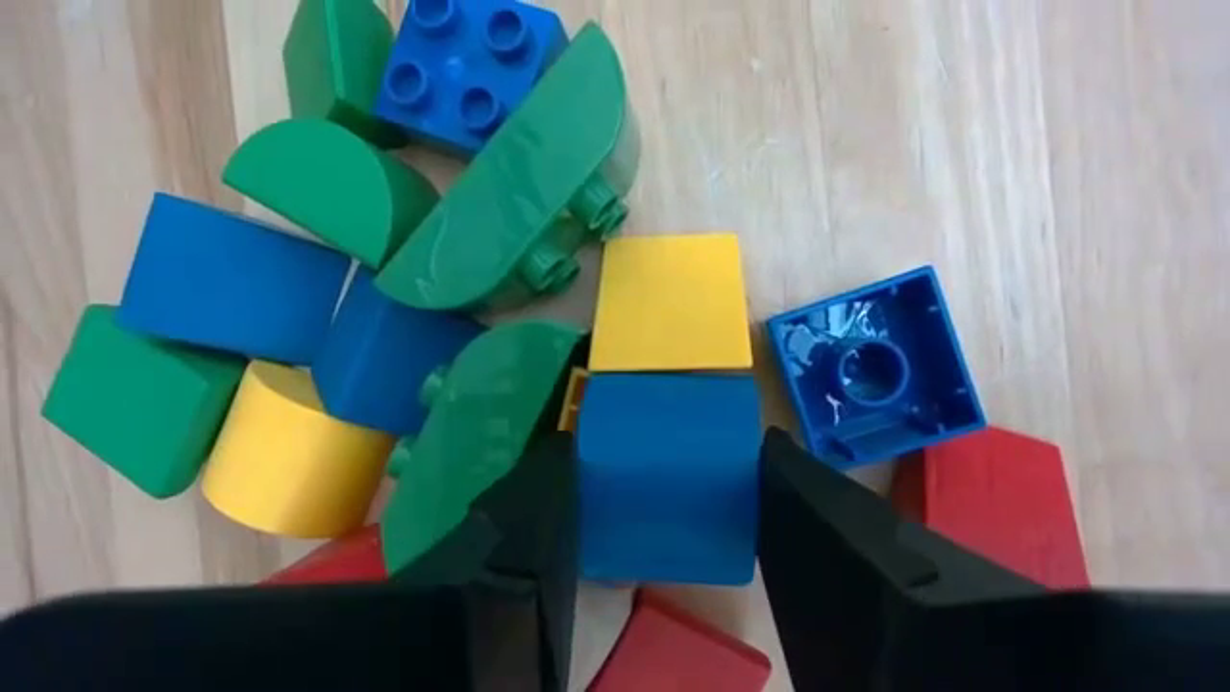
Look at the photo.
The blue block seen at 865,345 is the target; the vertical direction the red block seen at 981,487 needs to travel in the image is up.
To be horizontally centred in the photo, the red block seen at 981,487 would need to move left.
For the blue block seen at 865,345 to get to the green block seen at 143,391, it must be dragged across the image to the left.
